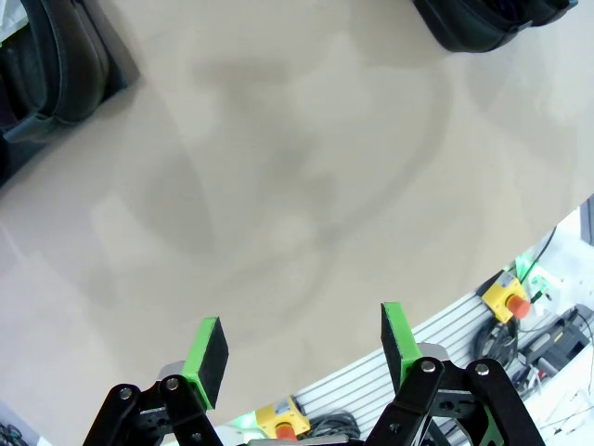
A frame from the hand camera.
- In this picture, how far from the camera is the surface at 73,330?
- ~31.7 centimeters
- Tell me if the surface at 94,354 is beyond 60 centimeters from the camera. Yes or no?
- no
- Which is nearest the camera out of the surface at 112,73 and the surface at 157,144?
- the surface at 112,73
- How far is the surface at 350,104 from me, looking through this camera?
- ~30.4 centimeters
